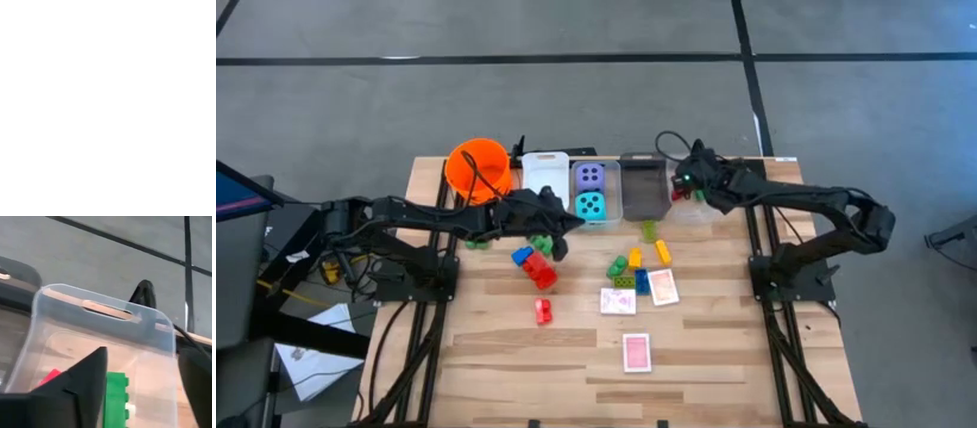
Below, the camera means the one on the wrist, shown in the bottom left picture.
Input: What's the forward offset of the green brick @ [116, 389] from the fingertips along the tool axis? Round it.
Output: Around 7 cm forward.
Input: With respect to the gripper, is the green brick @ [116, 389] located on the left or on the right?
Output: Left for the green brick @ [116, 389].
